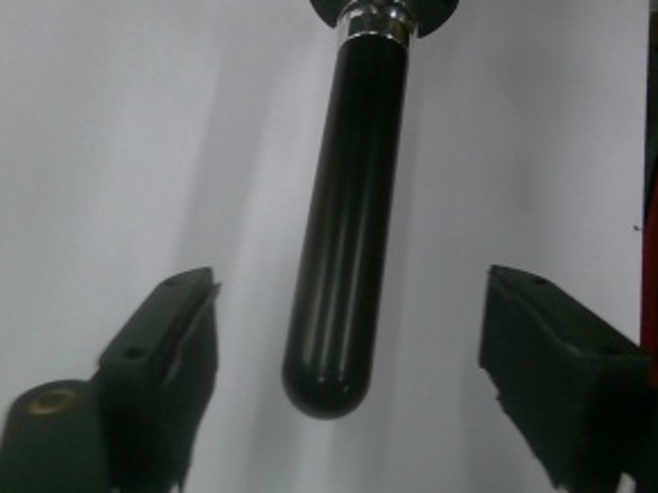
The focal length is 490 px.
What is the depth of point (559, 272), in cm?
16.8
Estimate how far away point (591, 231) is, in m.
0.172
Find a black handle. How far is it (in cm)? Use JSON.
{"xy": [329, 365], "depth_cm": 8.4}
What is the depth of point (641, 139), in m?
0.182
